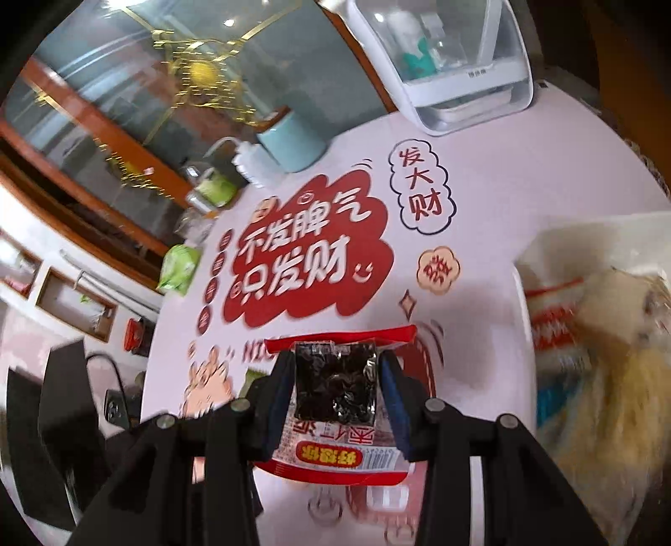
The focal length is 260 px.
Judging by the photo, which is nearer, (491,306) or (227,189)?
(491,306)

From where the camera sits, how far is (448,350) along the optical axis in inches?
8.75

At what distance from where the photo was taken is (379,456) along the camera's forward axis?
10.4cm

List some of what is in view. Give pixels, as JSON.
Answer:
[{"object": "red-and-clear seaweed snack packet", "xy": [335, 402]}]

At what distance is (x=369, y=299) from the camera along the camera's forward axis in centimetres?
29.4

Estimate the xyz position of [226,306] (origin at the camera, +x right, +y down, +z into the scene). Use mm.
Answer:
(-201, 33, 441)

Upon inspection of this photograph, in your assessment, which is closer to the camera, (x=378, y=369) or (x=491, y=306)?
(x=378, y=369)

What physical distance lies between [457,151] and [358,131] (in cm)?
25.5

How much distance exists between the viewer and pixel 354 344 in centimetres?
11.4

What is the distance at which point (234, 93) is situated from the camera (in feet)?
1.416

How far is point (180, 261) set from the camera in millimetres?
579

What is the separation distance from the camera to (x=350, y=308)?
30.1 centimetres

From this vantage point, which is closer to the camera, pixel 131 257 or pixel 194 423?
pixel 194 423

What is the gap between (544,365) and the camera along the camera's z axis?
0.482 feet

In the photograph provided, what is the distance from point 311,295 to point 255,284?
0.130 meters

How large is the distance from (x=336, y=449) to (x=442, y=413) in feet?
0.197

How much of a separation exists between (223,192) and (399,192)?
0.474 meters

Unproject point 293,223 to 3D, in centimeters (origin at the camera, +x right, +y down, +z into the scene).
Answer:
(-7.6, -11.7, 44.1)
